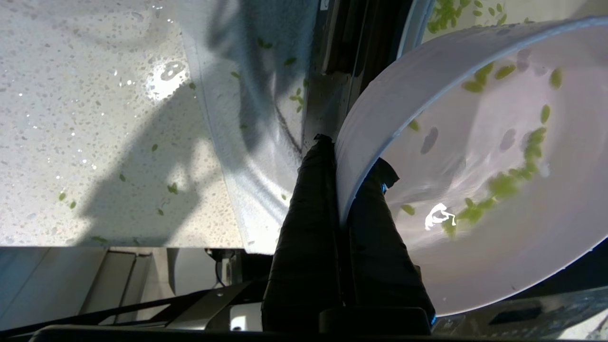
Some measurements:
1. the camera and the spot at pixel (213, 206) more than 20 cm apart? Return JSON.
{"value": true}
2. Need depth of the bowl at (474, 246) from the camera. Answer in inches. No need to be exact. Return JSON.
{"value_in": 6}
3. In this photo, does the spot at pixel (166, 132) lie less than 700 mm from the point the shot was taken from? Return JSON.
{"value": true}
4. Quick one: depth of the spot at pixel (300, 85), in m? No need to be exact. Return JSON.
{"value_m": 0.31}
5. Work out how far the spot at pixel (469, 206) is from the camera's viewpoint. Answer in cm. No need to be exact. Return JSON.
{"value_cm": 16}
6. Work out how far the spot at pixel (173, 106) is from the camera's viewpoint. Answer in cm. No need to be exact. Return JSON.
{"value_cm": 29}
